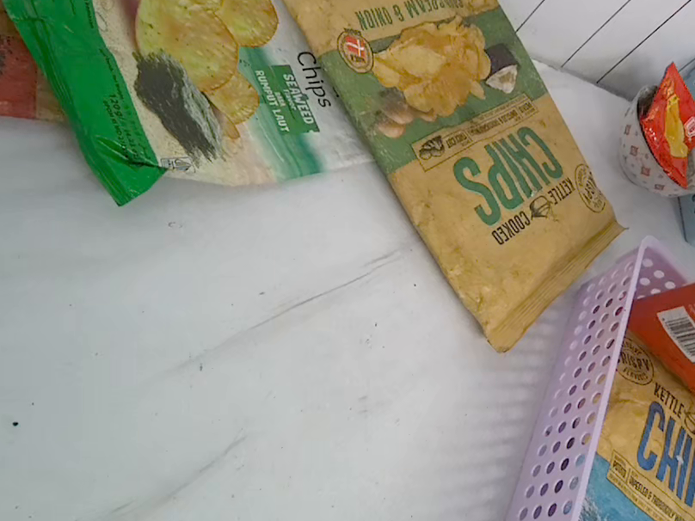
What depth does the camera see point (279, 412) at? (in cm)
34.5
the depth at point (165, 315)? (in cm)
34.0
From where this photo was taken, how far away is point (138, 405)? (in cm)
32.1
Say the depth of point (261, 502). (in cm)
32.6
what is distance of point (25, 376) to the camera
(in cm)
30.8
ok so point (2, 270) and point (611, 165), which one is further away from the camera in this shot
point (611, 165)
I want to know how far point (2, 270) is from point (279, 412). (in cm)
14.4
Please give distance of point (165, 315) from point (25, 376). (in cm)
6.3
